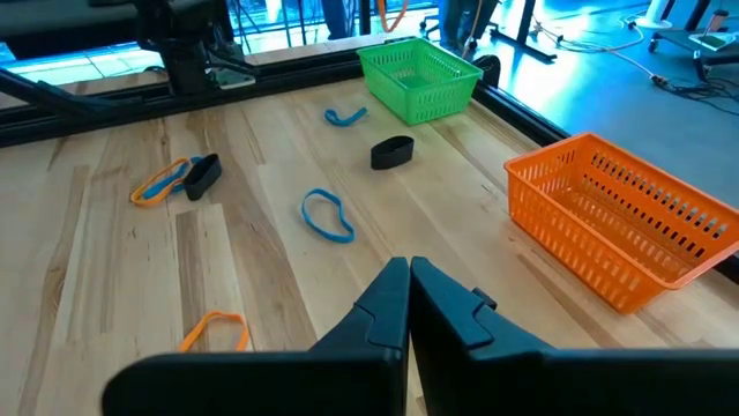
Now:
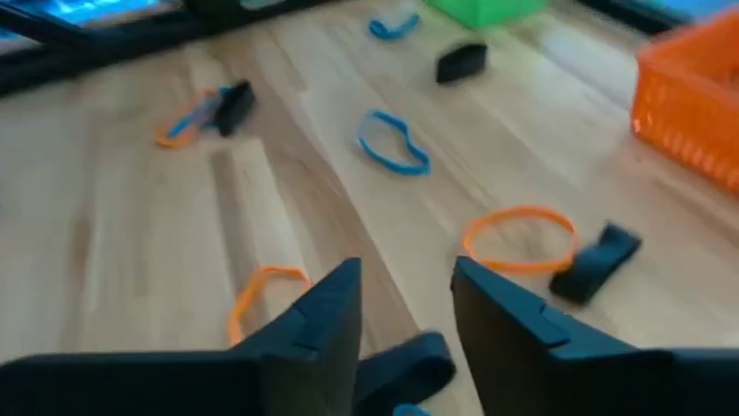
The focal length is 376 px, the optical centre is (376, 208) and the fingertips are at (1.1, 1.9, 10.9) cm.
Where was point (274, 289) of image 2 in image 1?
[216, 330]
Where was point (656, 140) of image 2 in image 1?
[524, 226]
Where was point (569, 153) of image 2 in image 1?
[462, 231]
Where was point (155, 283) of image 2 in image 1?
[117, 322]
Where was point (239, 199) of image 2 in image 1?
[197, 254]
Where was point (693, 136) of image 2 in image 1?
[543, 226]
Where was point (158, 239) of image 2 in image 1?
[124, 285]
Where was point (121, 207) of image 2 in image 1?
[94, 255]
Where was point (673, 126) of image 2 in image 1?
[532, 217]
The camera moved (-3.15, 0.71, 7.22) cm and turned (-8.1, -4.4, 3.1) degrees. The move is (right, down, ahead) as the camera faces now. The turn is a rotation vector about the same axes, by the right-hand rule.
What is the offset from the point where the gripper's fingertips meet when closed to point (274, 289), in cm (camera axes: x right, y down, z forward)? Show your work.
In image 1: (216, 330)
Lens distortion: small
With the camera's turn undone = (216, 330) rotated by (8.1, 4.4, -3.1) degrees = (259, 278)
Shift in x = 259 - 274 = -15 px
Pixels from centre = 259 - 376 = -117 px
Depth = (focal length * move right - pixels from centre * move ahead) / shift = (376 * (-3.15) - (-117) * 7.22) / (-15) = (-1184.4 - (-844.74)) / (-15) = -339.66 / (-15) = 22.6 cm
Right of the camera = (x - centre x) * depth / focal length = (274 - 376) * 22.6 / 376 = -6.1 cm
Down from the camera = (y - centre y) * depth / focal length = (289 - 208) * 22.6 / 376 = 4.9 cm
Offset = (right, down, depth) - fingertips = (-6.1, 4.9, 22.6) - (1.1, 1.9, 10.9) = (-7.2, 3.0, 11.7) cm
Between the fingers? no
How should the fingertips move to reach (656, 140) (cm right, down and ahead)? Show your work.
In image 1: (524, 226)
Lens distortion: small
With the camera's turn undone = (524, 226) rotated by (8.1, 4.4, -3.1) degrees = (559, 163)
Shift in x = 559 - 656 = -97 px
Pixels from centre = 559 - 376 = 183 px
Depth = (focal length * move right - pixels from centre * move ahead) / shift = (376 * (-3.15) - 183 * 7.22) / (-97) = (-1184.4 - 1321.26) / (-97) = -2505.66 / (-97) = 25.8 cm
Right of the camera ≈ 19.4 cm
Down from the camera ≈ -4.7 cm
Offset = (right, down, depth) - fingertips = (19.4, -4.7, 25.8) - (1.1, 1.9, 10.9) = (18.3, -6.6, 14.9) cm
Between the fingers? no
